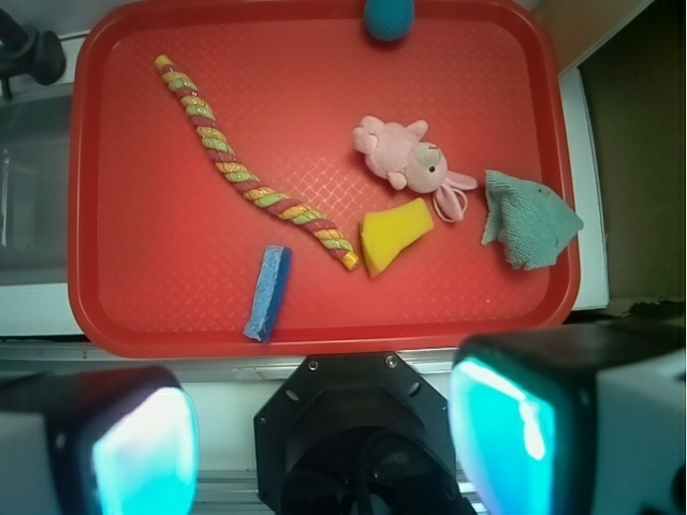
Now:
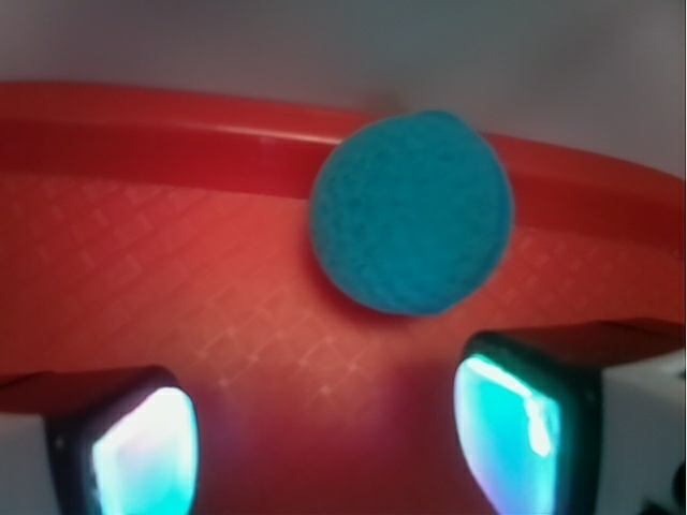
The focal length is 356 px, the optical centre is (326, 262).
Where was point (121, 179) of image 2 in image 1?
[310, 19]
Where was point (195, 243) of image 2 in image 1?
[335, 35]
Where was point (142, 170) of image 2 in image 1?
[317, 15]
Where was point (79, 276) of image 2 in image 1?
[305, 47]
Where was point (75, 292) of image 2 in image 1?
[305, 51]
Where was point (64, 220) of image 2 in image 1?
[296, 32]
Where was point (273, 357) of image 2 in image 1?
[361, 62]
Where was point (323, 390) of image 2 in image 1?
[375, 69]
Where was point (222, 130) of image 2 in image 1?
out of view
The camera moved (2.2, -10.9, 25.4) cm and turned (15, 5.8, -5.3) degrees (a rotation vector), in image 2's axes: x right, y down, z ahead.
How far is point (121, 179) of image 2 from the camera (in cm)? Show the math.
Same point in image 1: (310, 19)
Lens distortion: too large to triangulate
Depth by eye ≈ 8.9 cm
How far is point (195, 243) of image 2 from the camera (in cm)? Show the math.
Same point in image 1: (335, 35)
Lens distortion: too large to triangulate
Depth by eye ≈ 8.7 cm
